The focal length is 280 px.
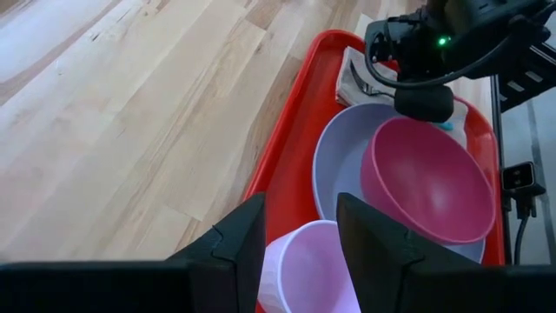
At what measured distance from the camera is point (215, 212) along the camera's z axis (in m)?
0.30

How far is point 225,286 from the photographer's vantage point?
5.3cm

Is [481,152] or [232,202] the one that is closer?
[232,202]

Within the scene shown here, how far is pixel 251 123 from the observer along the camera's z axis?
35.8 centimetres

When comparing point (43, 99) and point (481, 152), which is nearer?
point (43, 99)

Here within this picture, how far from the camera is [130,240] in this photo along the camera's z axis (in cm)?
26.4

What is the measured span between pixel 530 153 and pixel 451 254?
8.618 feet

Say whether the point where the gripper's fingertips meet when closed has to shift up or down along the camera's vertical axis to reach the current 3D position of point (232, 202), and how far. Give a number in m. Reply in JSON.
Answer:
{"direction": "down", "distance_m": 0.028}

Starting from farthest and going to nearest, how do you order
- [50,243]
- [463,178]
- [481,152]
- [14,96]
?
[481,152]
[463,178]
[14,96]
[50,243]

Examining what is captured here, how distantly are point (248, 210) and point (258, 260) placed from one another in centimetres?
1.6

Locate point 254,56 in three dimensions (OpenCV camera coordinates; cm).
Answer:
(-3.7, -14.7, 40.2)

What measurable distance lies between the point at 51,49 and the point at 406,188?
1.470 feet

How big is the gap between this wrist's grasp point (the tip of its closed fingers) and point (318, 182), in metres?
0.23

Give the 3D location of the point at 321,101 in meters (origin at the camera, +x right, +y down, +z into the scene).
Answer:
(0.060, -0.084, 0.408)

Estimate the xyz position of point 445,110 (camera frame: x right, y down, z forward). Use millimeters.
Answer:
(189, -55, 318)

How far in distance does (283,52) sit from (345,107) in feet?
0.41

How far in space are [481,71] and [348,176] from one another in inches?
7.13

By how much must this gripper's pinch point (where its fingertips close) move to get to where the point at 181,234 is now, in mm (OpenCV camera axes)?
(-109, 56, 171)

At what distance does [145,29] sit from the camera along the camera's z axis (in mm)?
358

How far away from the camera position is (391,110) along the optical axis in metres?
0.40

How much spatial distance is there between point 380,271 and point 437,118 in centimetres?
31.0

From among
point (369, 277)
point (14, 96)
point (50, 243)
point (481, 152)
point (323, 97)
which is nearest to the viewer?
point (369, 277)

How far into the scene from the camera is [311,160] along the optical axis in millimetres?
365

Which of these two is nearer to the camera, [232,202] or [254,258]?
[254,258]

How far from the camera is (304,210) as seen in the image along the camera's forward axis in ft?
1.09

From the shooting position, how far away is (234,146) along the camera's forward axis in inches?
13.27

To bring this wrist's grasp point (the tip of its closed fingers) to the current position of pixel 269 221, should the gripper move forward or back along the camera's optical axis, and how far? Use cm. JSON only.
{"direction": "forward", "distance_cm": 20.5}
